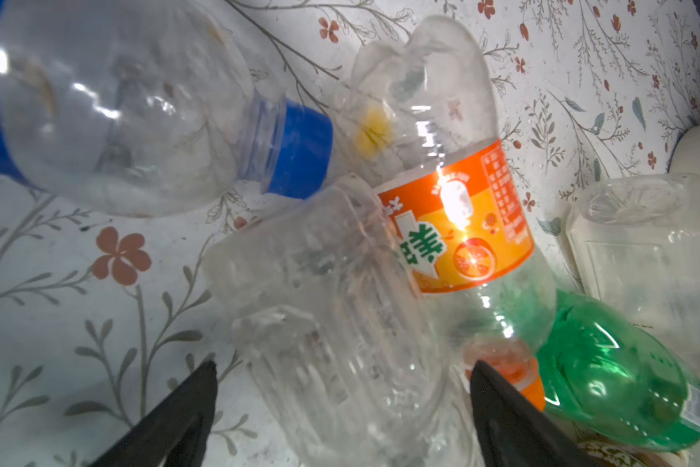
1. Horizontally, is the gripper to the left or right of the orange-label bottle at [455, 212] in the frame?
left
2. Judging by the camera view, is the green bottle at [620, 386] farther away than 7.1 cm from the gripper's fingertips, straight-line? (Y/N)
Y
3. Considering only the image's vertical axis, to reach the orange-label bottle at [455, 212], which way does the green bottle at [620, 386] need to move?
up
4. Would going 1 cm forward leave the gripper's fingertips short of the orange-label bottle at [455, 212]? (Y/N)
Y
